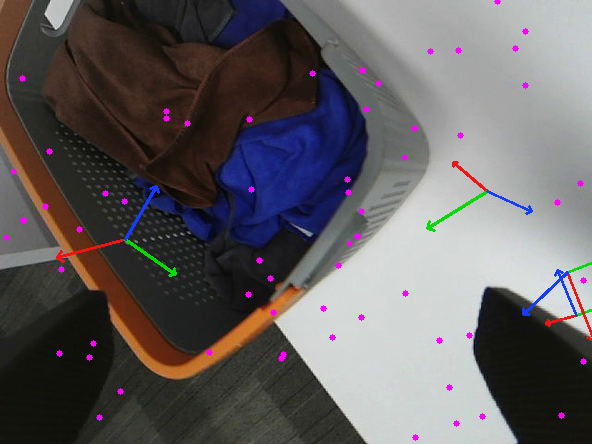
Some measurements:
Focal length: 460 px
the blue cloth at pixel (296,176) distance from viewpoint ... 39.9 cm
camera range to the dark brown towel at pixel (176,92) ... 44.0 cm
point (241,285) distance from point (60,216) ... 17.2 cm
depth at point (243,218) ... 45.3 cm
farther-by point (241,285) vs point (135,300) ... 6.3 cm
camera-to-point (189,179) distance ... 44.5 cm
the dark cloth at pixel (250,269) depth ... 43.5 cm
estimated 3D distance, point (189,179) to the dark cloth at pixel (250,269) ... 10.5 cm
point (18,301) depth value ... 206.7 cm
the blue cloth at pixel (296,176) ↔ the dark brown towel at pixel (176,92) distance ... 14.7 cm
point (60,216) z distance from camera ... 39.6 cm
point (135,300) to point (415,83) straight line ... 31.9 cm
